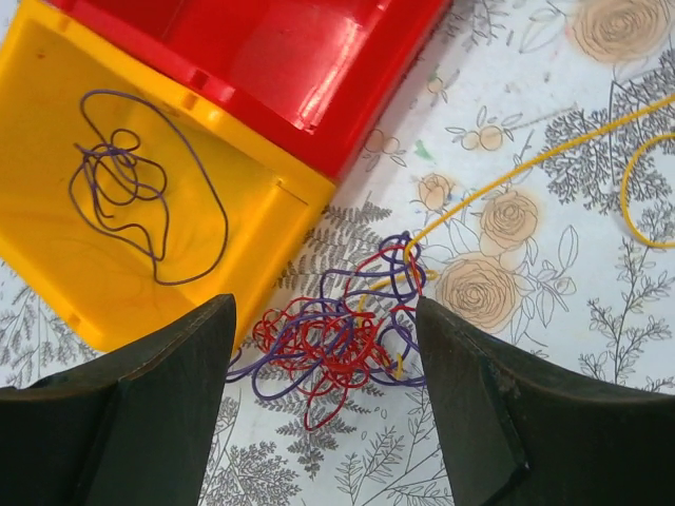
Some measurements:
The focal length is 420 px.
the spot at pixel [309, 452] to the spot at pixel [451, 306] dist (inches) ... 4.5
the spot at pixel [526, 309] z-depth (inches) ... 8.0
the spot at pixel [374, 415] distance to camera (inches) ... 8.8
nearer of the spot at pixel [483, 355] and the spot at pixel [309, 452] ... spot at pixel [483, 355]
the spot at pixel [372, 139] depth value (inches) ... 9.0
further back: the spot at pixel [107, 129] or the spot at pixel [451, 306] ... spot at pixel [107, 129]
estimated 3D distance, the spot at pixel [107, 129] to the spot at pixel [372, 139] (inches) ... 6.8
